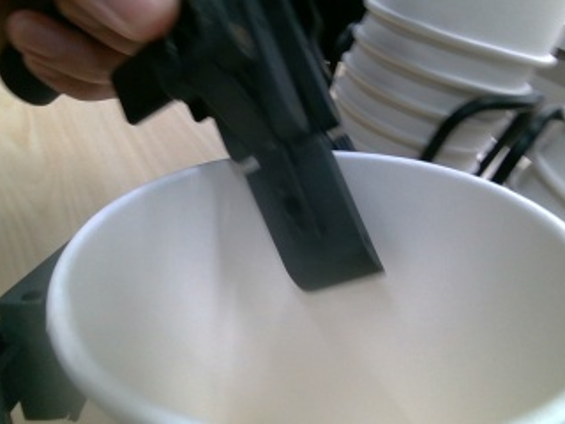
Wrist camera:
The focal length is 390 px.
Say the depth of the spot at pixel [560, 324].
The depth is 6.4 cm.
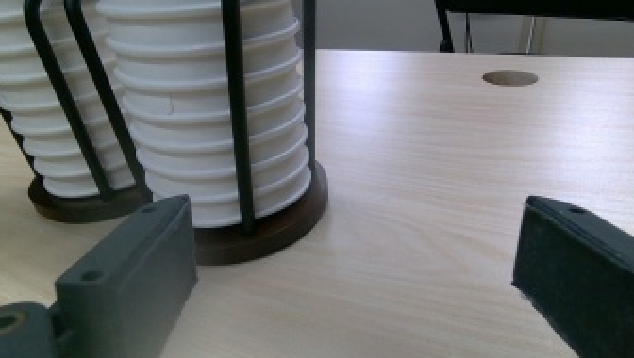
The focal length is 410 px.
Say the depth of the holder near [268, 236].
The depth is 19.6 cm.
